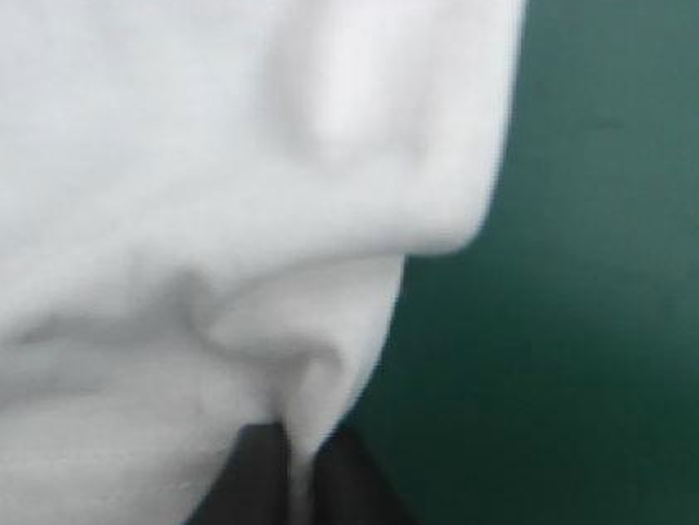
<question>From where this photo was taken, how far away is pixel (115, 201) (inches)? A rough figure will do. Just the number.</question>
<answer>5</answer>
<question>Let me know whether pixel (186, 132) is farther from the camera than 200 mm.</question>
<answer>no</answer>
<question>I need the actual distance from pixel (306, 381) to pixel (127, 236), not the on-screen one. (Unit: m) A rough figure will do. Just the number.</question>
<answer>0.03</answer>
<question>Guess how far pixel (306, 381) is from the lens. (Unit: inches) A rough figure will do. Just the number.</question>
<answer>5</answer>
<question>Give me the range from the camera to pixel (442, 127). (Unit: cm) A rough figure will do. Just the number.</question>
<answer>11</answer>
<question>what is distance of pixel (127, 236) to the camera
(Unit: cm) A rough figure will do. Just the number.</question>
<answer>11</answer>
